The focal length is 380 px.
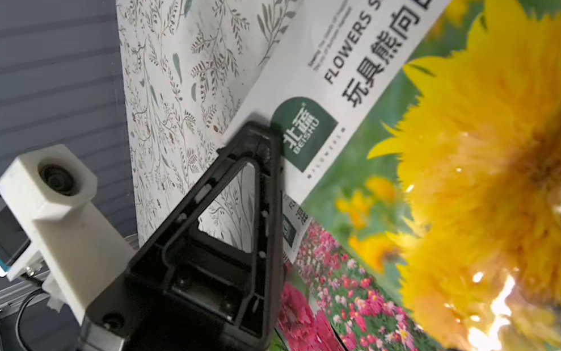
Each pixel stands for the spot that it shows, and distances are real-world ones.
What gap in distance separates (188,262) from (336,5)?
112mm

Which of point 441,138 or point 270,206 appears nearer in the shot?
point 441,138

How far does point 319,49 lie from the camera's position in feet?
0.466

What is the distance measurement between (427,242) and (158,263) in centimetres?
10.9

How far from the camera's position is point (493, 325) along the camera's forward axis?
0.138m

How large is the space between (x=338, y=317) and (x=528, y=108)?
0.203 meters

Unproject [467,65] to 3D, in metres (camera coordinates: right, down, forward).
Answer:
(0.057, -0.032, 0.120)

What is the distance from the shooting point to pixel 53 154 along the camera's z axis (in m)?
0.182

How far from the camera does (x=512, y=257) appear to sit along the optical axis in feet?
0.420

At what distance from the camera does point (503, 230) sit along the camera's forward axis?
0.418 feet

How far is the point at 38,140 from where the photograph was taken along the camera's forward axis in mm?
650

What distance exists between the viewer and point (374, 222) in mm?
152

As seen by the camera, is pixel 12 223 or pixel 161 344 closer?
pixel 161 344

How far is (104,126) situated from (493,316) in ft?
2.360

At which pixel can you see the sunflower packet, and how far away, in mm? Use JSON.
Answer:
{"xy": [558, 174], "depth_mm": 114}

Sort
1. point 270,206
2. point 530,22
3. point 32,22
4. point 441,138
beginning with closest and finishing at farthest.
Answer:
point 530,22 < point 441,138 < point 270,206 < point 32,22

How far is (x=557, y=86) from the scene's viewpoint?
109mm

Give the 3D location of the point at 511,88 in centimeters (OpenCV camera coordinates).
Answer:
(6.8, -2.4, 11.5)
